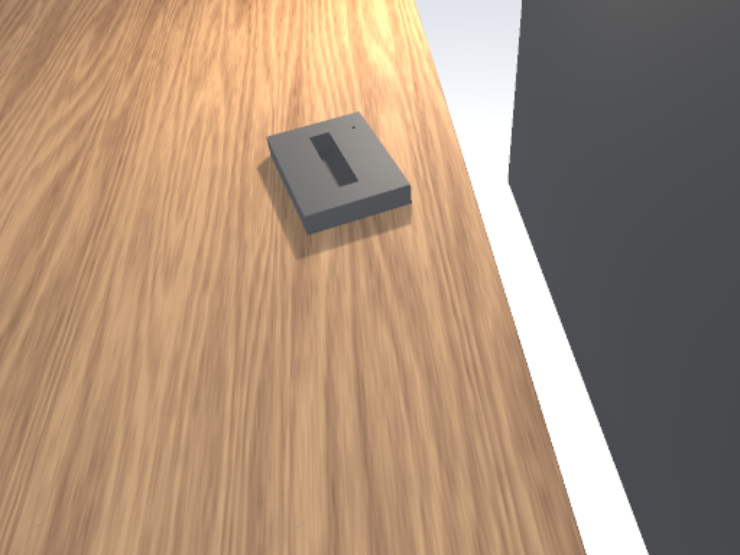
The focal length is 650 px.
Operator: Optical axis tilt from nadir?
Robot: 45 deg
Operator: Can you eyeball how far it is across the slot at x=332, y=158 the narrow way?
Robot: 3 cm
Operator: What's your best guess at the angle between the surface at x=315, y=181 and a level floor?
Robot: 0 deg
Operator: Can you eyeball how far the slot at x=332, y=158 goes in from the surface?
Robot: 3 cm
